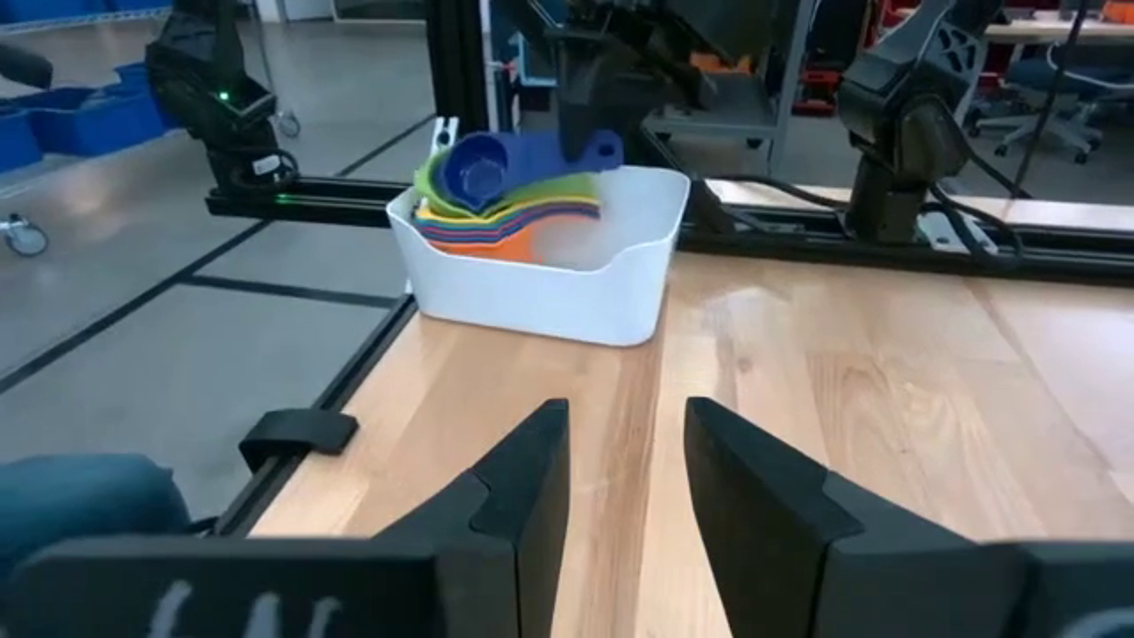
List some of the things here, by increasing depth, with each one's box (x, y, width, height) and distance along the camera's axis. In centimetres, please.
- white plastic bin: [388, 167, 301, 179], 36.6 cm
- blue measuring cup: [438, 129, 186, 85], 40.4 cm
- green plastic scoop: [415, 149, 182, 71], 42.2 cm
- blue storage bin: [0, 105, 43, 67], 242.8 cm
- blue storage bin: [16, 85, 149, 71], 246.4 cm
- office chair: [971, 44, 163, 121], 266.7 cm

